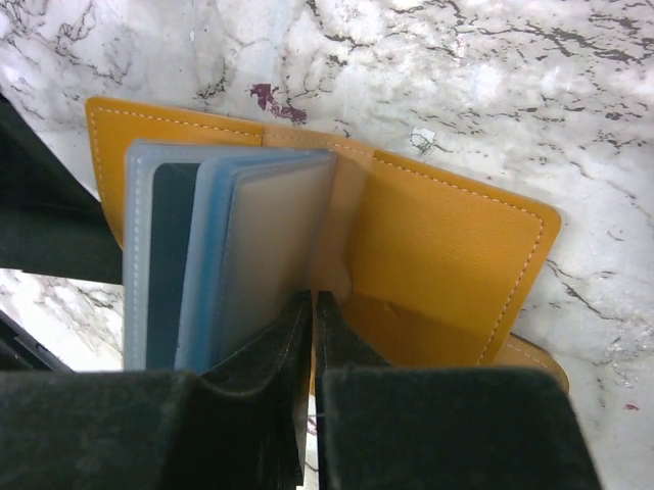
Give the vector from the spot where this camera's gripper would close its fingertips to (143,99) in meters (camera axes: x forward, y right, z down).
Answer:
(0.024, -0.075, -0.084)

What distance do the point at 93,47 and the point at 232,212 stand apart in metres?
0.151

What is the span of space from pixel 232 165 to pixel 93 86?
0.479 ft

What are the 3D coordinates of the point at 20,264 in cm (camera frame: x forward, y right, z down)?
(14.8, -11.6, 0.6)

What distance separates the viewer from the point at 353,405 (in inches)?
1.24

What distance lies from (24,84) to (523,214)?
0.813 feet

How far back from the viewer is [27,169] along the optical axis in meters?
0.135

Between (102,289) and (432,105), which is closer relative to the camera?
(432,105)

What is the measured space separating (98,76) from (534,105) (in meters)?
0.183

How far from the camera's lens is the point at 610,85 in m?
0.101

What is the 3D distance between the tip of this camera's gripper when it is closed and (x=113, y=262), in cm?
7.9

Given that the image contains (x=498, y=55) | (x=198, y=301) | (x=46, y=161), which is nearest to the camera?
(x=198, y=301)

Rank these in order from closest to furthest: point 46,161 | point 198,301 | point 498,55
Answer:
point 198,301 → point 498,55 → point 46,161

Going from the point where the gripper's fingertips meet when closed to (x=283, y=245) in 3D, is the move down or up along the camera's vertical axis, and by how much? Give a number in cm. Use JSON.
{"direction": "up", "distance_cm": 2.0}

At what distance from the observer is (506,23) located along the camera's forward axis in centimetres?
10.8

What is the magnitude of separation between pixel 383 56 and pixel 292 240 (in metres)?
0.064

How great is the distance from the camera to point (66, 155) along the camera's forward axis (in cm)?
20.7

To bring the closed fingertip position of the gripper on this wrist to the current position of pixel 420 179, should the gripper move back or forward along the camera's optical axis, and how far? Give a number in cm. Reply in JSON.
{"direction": "back", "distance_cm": 2.4}

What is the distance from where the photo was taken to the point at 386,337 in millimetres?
143

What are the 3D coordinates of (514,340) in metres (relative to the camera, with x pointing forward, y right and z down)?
(0.126, 0.058, 0.029)

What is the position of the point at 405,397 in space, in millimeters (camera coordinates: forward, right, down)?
(32, 6, 12)

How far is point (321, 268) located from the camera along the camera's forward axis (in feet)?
0.469

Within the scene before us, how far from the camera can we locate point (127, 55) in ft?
0.561

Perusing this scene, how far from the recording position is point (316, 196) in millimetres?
127

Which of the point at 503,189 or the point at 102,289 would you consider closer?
the point at 503,189

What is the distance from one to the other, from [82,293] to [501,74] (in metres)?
0.241

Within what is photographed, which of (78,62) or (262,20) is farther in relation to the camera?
(78,62)
